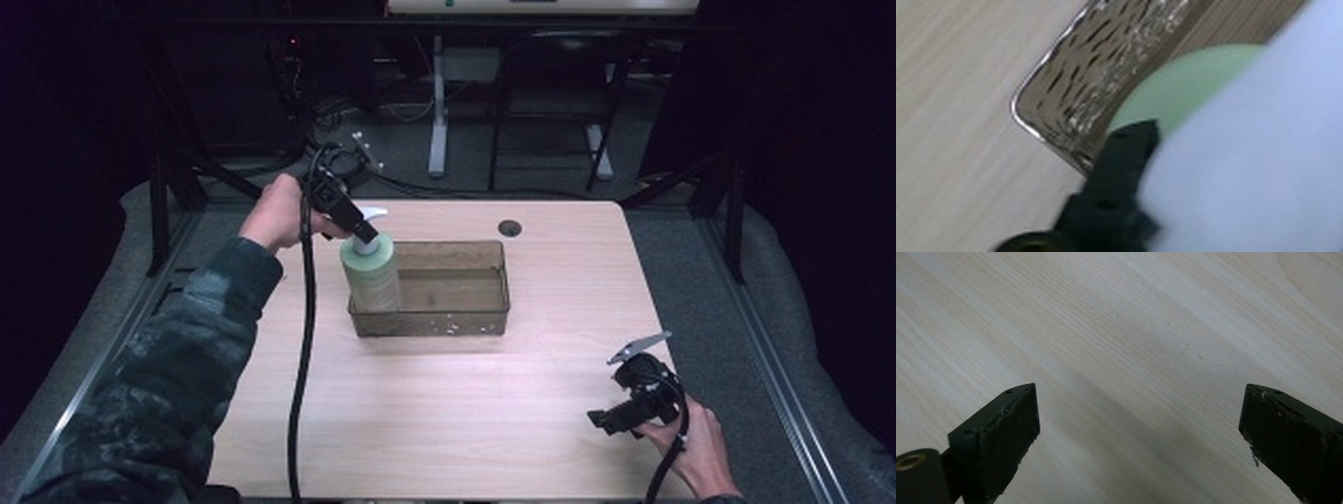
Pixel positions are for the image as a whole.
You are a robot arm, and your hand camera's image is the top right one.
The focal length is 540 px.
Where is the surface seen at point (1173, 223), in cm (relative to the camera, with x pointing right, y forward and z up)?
(0.9, 8.8, -1.6)

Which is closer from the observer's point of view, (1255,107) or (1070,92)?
(1255,107)

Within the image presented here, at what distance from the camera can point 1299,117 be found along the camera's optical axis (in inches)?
3.35

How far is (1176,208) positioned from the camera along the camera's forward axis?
0.289 feet

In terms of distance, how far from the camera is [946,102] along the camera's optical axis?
365mm

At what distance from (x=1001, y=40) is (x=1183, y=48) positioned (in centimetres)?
11.9

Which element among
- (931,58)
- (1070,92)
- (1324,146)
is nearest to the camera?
(1324,146)

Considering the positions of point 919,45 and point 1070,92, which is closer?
point 1070,92

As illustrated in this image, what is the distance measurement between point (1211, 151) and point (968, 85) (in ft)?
0.975

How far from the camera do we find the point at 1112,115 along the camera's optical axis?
1.113 feet

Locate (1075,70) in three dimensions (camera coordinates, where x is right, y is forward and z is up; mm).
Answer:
(-23, 306, 31)

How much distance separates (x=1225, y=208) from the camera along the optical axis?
0.086 m

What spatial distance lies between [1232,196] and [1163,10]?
26.4 centimetres

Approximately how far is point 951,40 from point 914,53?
2.6 centimetres

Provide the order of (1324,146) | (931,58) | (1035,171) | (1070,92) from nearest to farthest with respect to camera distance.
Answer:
(1324,146), (1070,92), (1035,171), (931,58)

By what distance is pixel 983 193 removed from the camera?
13.91 inches

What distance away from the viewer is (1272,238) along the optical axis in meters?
0.086

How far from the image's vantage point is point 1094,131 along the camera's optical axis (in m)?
0.341

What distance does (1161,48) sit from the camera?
0.337 meters

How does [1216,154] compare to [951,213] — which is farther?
[951,213]

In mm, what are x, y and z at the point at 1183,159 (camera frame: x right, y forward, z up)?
(11, 90, -6)

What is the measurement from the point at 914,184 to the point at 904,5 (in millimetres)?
117

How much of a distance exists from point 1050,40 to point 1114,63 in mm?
46
